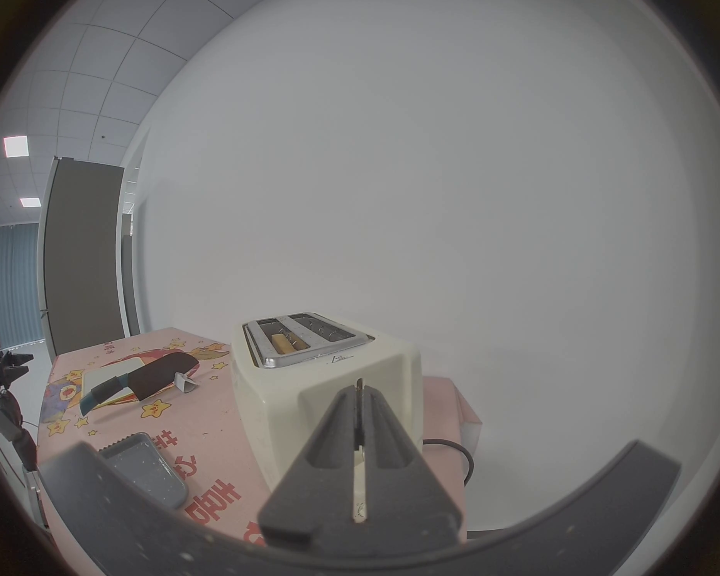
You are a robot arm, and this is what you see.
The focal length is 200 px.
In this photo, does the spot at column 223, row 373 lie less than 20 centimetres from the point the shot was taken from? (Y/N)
N

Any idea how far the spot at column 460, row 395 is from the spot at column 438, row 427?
My estimate is 160 millimetres.

